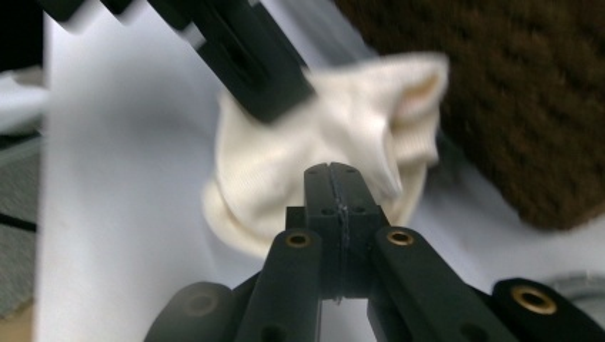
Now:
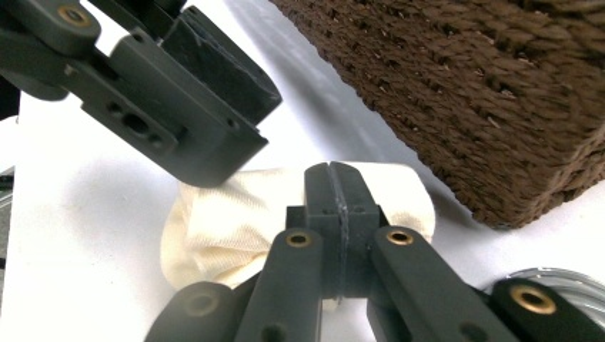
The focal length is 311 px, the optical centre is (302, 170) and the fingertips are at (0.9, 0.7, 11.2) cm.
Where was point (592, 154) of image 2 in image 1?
out of view
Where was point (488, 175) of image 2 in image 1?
[548, 177]
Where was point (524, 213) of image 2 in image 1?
[583, 215]
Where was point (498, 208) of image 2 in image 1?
[552, 210]
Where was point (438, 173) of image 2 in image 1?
[488, 170]
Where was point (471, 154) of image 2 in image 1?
[533, 154]
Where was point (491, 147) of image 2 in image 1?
[560, 148]
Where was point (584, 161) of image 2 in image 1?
out of view
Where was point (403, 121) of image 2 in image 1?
[455, 114]
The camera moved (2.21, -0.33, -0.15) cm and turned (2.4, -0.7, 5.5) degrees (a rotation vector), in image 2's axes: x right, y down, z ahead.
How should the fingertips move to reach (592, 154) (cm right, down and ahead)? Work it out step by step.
Same point in image 1: out of view, so can't triangulate
Depth ≈ 9.5 cm
Right of the camera ≈ 9.0 cm
Down from the camera ≈ -0.5 cm
From the fingertips = (right, down, depth) - fingertips = (9.0, -0.5, 9.5) - (0.9, 0.7, 11.2) = (8.1, -1.2, -1.7) cm
Between the fingers? no
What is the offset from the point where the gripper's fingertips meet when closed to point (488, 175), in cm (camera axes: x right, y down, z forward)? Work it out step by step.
Same point in image 1: (548, 177)
Lens distortion: small
Corrected for the turn = (548, 177) rotated by (-2.4, 0.7, -5.5) degrees = (554, 166)
Disparity in x = 554 - 488 = 66 px
Pixels from centre = 554 - 302 = 252 px
Depth = (focal length * move right - pixels from centre * move ahead) / disparity = (311 * 2.21 - 252 * (-0.15)) / 66 = (687.31 - (-37.8)) / 66 = 725.11 / 66 = 11.0 cm
Right of the camera = (x - centre x) * depth / focal length = (488 - 302) * 11.0 / 311 = 6.6 cm
Down from the camera = (y - centre y) * depth / focal length = (175 - 170) * 11.0 / 311 = 0.2 cm
From the fingertips = (right, down, depth) - fingertips = (6.6, 0.2, 11.0) - (0.9, 0.7, 11.2) = (5.7, -0.5, -0.2) cm
Between the fingers? no
